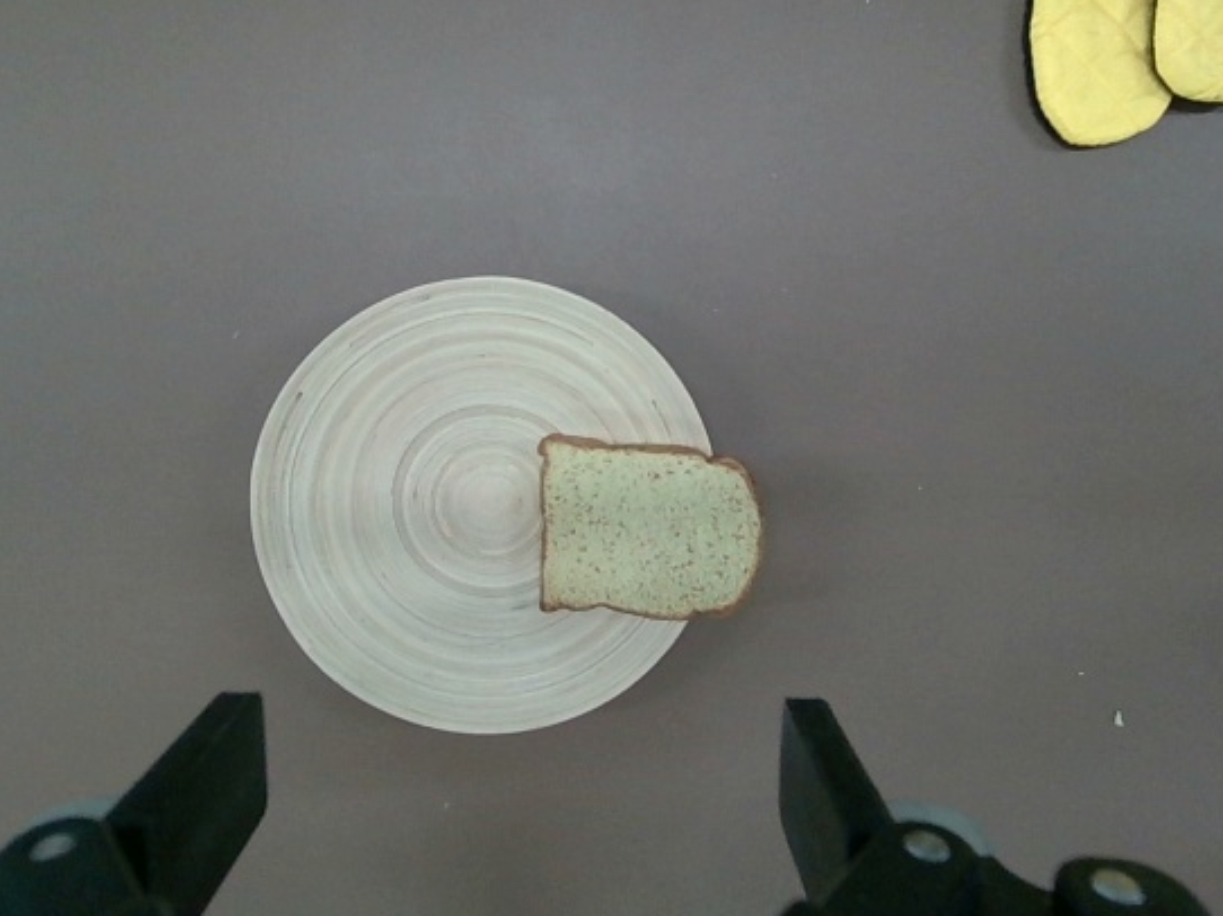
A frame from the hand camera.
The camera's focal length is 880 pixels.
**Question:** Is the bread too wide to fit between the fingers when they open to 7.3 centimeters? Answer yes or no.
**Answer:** yes

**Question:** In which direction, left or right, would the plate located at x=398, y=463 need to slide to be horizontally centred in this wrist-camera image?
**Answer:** right

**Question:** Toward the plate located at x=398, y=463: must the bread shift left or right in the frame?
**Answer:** left

